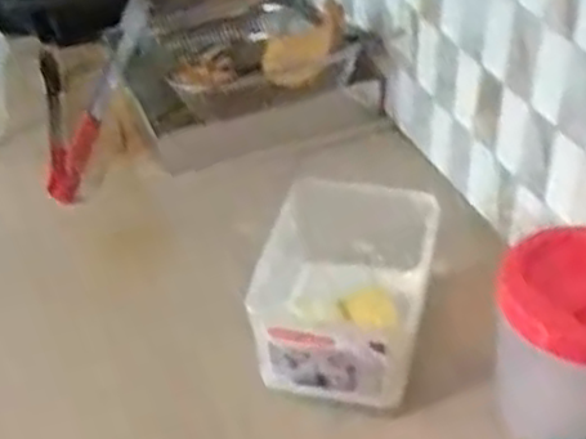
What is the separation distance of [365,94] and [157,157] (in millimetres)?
230

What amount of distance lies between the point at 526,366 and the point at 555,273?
2.75 inches

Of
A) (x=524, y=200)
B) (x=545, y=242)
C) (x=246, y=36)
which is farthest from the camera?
(x=246, y=36)

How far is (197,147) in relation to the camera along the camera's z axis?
0.952 meters

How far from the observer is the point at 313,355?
0.658m

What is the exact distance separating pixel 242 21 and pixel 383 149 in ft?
0.998

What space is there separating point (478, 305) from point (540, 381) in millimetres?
163

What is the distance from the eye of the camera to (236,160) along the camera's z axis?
963mm

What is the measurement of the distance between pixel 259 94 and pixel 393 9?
0.163 m

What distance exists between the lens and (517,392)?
654mm

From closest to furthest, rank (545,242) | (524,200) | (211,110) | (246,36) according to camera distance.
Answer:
(545,242) → (524,200) → (211,110) → (246,36)

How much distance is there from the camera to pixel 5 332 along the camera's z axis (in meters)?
1.179

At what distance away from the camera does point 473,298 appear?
0.804 metres

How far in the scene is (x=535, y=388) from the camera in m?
0.647

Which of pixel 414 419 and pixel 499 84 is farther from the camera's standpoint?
pixel 499 84

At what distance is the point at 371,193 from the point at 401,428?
0.192 metres

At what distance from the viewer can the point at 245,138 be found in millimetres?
953

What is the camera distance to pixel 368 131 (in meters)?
0.974

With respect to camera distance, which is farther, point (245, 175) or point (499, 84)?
point (245, 175)

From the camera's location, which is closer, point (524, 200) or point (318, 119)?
point (524, 200)

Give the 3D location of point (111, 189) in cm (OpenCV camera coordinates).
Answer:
(-19.6, -3.2, 97.0)

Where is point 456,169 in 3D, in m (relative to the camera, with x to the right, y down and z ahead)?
(0.161, -0.049, 0.890)

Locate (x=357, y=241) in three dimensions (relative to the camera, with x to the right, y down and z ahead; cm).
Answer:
(5.5, 1.9, 77.6)
